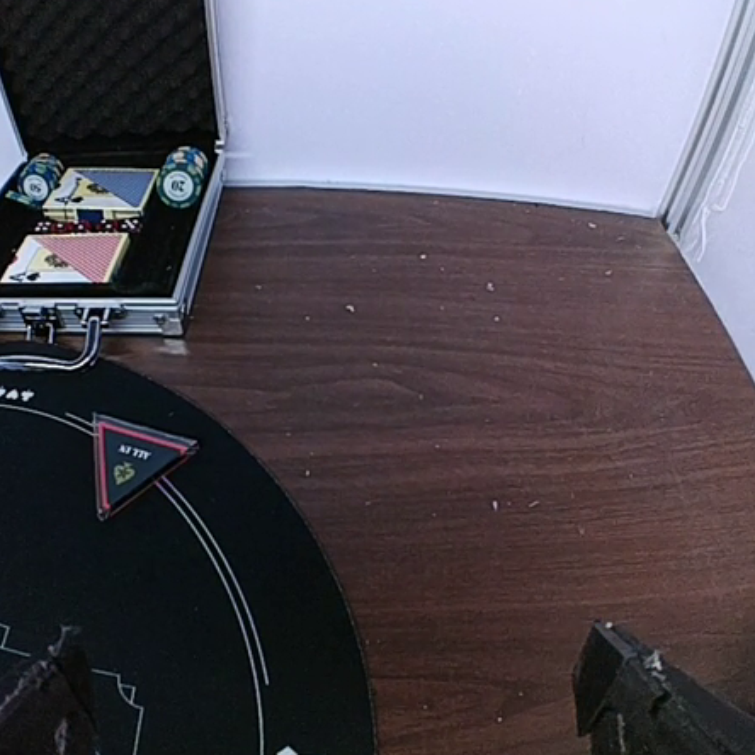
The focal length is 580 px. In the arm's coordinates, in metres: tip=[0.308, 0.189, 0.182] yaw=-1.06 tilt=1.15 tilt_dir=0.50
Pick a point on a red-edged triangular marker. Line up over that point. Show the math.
Red-edged triangular marker: pixel (136, 454)
Where the gripper would land: (332, 746)
Error right in the picture ≈ -0.109 m
Error up in the picture ≈ 0.151 m
Picture right, in the arm's axes = (cos(yaw), sin(yaw)) = (cos(-1.06), sin(-1.06)) = (0.489, -0.872)
Picture up, in the arm's axes = (-sin(yaw), cos(yaw)) = (0.872, 0.489)
Move = error right × picture right + error up × picture up = -0.109 × (0.489, -0.872) + 0.151 × (0.872, 0.489) = (0.078, 0.169) m
New position = tip + move = (0.308, 0.189) + (0.078, 0.169) = (0.386, 0.358) m
Distance to move = √(0.078² + 0.169²) = 0.186 m
Lined up before the move (within 0.02 m)? 0.186 ≥ 0.02, so no
